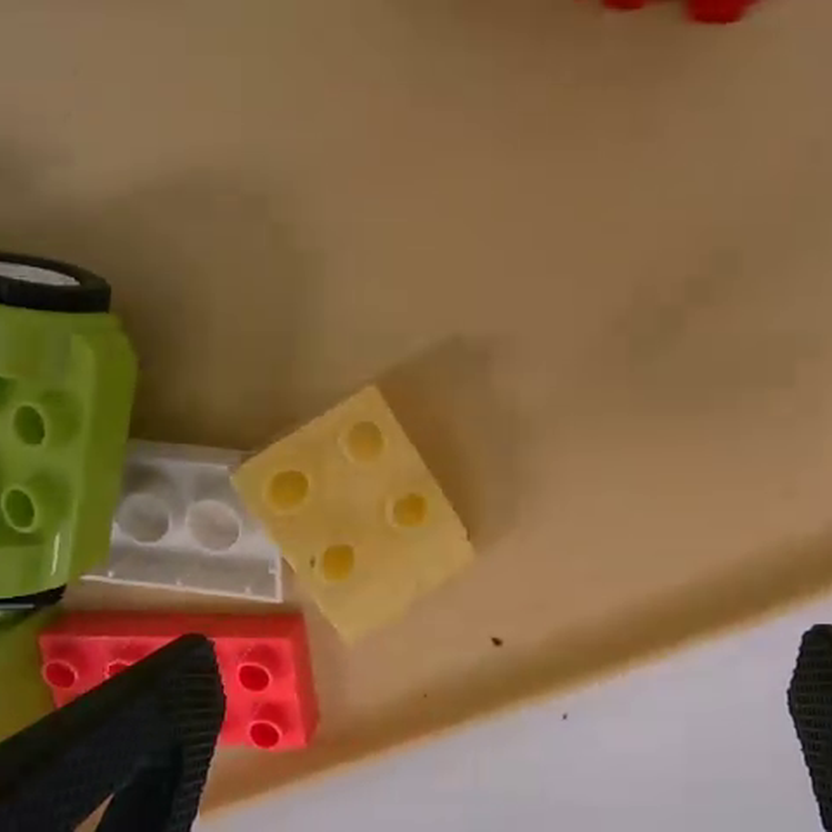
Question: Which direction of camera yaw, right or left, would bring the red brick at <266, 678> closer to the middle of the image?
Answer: Left

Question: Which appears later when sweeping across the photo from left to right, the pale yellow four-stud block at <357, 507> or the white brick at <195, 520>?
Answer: The pale yellow four-stud block

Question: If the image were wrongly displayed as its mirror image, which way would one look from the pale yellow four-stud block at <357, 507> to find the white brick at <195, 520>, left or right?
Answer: Right

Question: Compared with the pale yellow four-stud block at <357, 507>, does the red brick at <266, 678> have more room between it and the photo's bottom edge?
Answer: No

